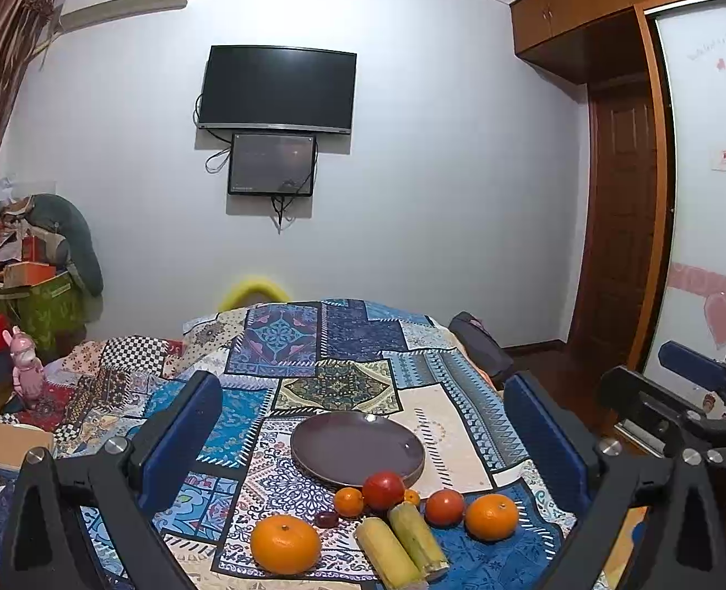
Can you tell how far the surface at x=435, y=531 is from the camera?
0.32 m.
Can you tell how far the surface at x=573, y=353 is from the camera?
2.11 m.
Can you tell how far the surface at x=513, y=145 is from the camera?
1.75 m.
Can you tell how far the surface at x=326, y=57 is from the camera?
1.32 m.
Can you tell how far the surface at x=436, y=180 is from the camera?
1.69 m.
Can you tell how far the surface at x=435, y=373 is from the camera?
0.72 m.
